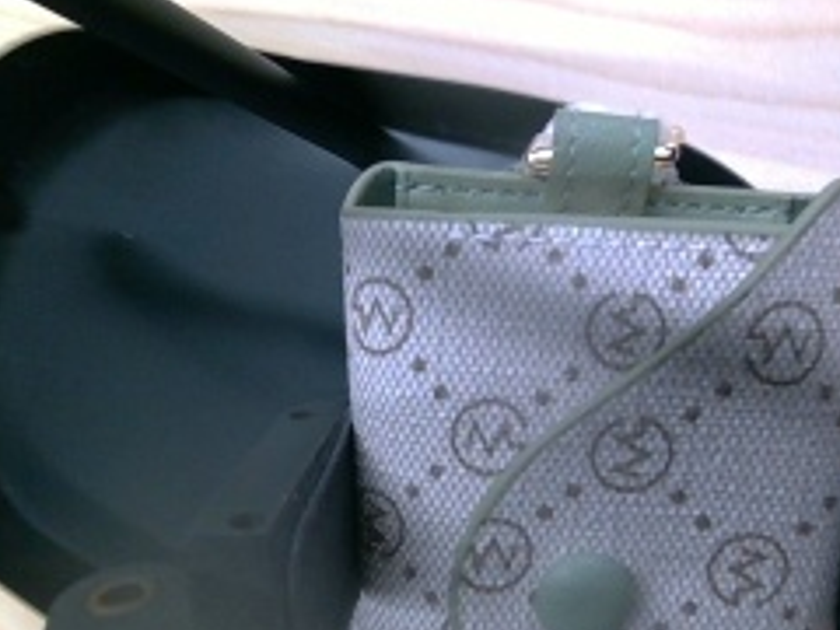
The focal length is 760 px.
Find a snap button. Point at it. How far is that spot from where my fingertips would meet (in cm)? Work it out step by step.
Where the fingertips would meet: pixel (573, 442), depth ≈ 11.2 cm
Snap button: pixel (582, 600), depth ≈ 8.1 cm
Forward = object depth − fingertip depth = 8.1 − 11.2 = -3.1 cm
Right of the fingertips ≈ -0.1 cm
Down from the fingertips ≈ 1.5 cm
Distance = √(forward² + right² + down²) = √((-3.1)² + (-0.1)² + 1.5²) = 3.4 cm
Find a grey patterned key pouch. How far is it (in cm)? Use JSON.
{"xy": [614, 320], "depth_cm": 7.6}
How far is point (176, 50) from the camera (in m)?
0.146
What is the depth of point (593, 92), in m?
0.177
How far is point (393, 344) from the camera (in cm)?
7.9
